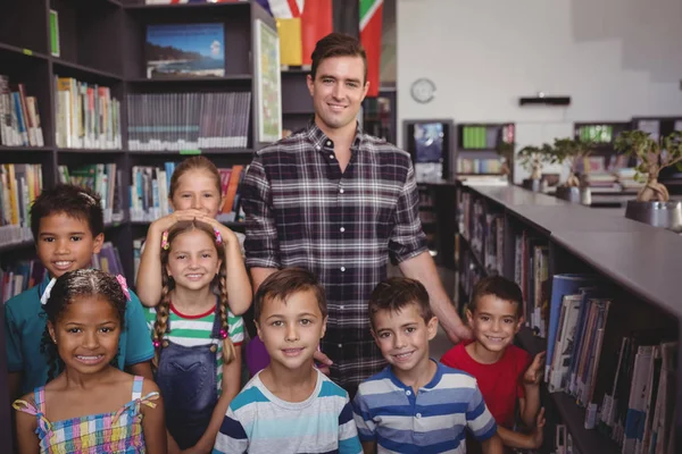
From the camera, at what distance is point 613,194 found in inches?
249

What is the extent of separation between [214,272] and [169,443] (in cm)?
51

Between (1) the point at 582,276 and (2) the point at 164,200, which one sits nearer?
(1) the point at 582,276

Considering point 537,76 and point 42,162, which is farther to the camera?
point 537,76

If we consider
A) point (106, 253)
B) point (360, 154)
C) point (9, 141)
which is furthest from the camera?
point (106, 253)

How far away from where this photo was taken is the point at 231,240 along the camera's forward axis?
6.68 ft

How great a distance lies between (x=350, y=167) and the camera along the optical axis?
2.16 metres

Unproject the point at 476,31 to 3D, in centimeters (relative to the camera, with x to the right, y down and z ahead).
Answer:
(204, -295, 988)

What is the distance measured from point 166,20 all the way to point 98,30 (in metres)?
0.43

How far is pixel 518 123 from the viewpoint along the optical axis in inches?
388

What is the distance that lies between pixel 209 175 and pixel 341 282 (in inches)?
26.2

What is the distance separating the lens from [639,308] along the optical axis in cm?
153

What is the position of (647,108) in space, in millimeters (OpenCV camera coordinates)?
(4527, -1755, 9703)

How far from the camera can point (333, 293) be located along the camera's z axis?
7.13 ft

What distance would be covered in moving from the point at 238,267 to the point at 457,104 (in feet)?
27.6

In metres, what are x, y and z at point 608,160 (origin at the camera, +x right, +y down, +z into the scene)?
(3.92, -0.97, 9.62)

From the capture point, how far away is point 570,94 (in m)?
9.77

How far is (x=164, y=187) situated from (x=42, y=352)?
2.44m

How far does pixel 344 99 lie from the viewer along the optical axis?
2020mm

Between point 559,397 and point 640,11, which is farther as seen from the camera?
point 640,11

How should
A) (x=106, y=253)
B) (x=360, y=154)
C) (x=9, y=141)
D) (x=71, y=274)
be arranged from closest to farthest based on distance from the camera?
(x=71, y=274), (x=360, y=154), (x=9, y=141), (x=106, y=253)

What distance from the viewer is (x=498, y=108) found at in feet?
32.5

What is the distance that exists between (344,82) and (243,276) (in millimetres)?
672
